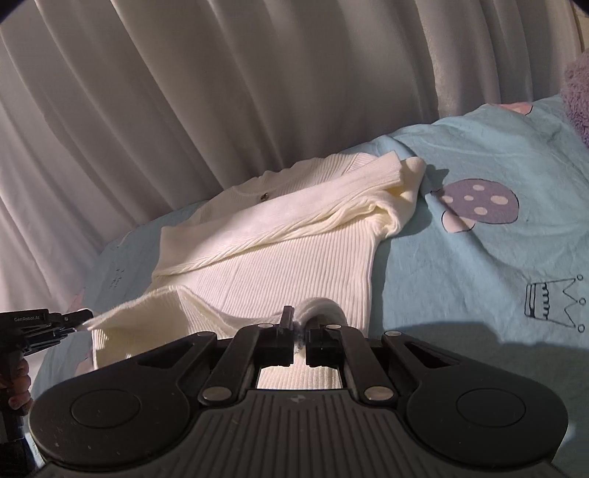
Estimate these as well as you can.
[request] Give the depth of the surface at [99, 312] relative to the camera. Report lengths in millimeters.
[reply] The camera is 465 mm from the surface at [99, 312].
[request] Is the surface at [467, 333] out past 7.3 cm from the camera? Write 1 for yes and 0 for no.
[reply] 1
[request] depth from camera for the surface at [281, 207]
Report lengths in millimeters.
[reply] The camera is 376 mm from the surface at [281, 207].
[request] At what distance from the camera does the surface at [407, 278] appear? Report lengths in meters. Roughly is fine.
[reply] Roughly 0.24 m from the viewpoint.
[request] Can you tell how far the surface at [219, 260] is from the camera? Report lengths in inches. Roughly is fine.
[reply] It's 15 in away.
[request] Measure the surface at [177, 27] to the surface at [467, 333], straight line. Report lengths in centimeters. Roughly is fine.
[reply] 63 cm or so.
